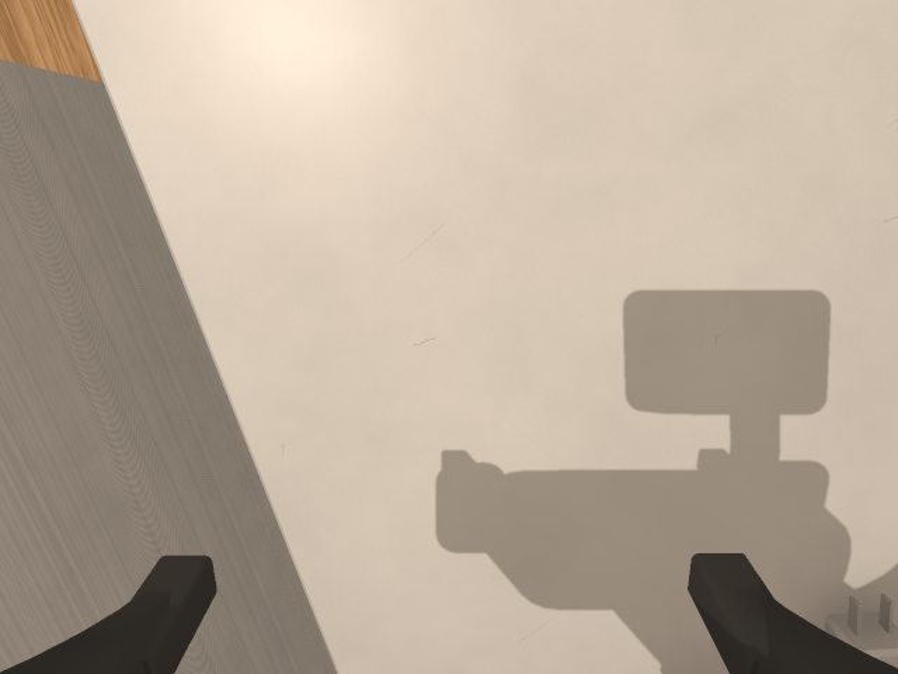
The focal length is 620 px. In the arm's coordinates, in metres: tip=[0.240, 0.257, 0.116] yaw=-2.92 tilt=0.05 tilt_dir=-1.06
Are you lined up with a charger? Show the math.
Charger: pixel (867, 629)
Where the gripper would land: (460, 346)
Error right in the image ≈ 0.169 m
Error up in the image ≈ -0.121 m
Image right, in the arm's axes = (cos(yaw), sin(yaw)) = (cos(-2.92), sin(-2.92)) = (-0.976, -0.220)
Image up, in the arm's axes = (-sin(yaw), cos(yaw)) = (0.220, -0.976)
Move = error right × image right + error up × image up = 0.169 × (-0.976, -0.220) + (-0.121) × (0.220, -0.976) = (-0.192, 0.081) m
Target = tip + move = (0.240, 0.257) + (-0.192, 0.081) = (0.048, 0.338) m
Length of the move = √((-0.192)² + 0.081²) = 0.208 m
Lined up (within 0.02 m)? 0.208 ≥ 0.02, so no
